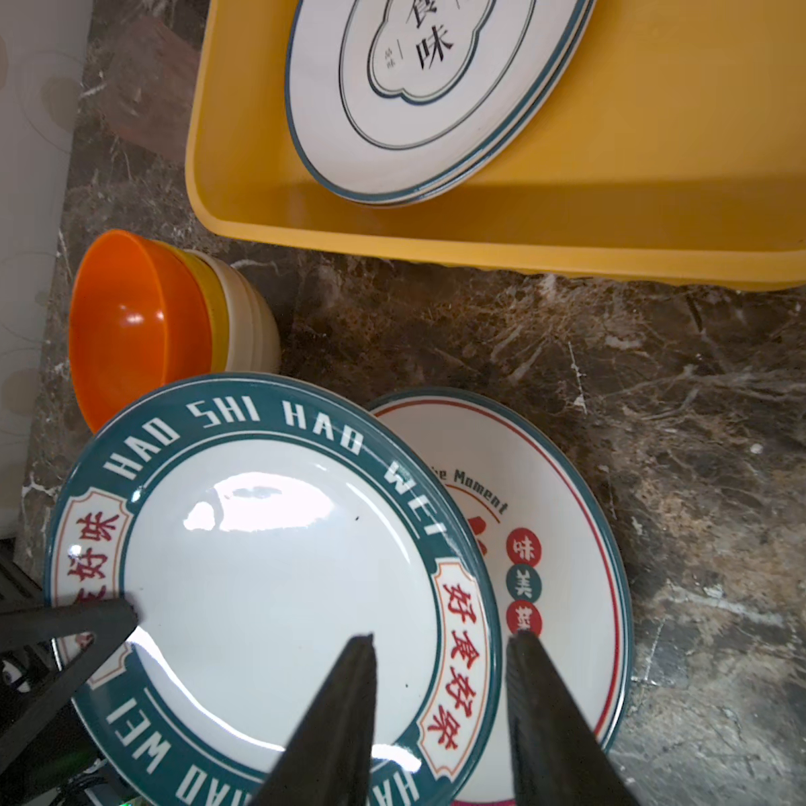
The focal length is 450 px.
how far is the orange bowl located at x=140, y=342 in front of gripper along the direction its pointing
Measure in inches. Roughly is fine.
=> 8 inches
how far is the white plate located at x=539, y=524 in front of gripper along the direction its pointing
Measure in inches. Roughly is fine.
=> 4 inches
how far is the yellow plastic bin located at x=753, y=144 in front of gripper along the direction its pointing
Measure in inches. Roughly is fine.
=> 6 inches
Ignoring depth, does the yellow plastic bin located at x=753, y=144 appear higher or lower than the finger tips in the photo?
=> higher
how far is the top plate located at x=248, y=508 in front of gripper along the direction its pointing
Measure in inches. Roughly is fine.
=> 4 inches
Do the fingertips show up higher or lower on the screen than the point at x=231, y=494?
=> lower
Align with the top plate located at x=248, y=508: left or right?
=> left
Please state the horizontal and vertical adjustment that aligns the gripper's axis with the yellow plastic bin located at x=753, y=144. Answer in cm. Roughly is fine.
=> 13 centimetres to the right and 9 centimetres up
